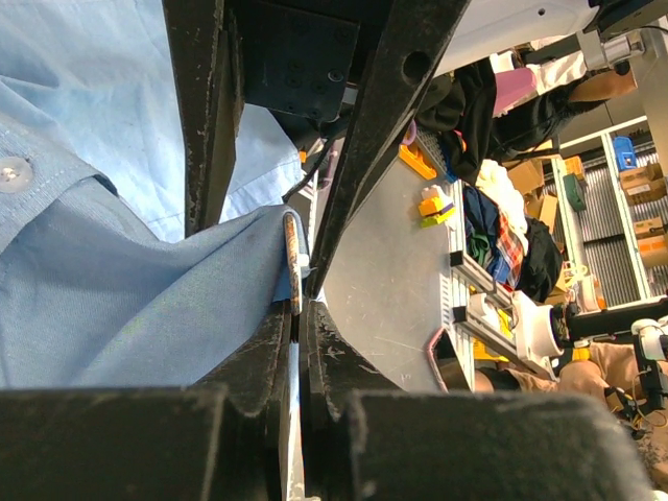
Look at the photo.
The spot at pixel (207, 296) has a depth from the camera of 5.2 inches.
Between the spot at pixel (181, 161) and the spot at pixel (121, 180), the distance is 2.5 inches.
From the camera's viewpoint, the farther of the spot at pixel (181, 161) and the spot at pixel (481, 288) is the spot at pixel (481, 288).
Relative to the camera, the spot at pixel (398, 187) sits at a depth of 30.0 inches.
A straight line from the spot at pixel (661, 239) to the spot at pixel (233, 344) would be 166.0 inches long.
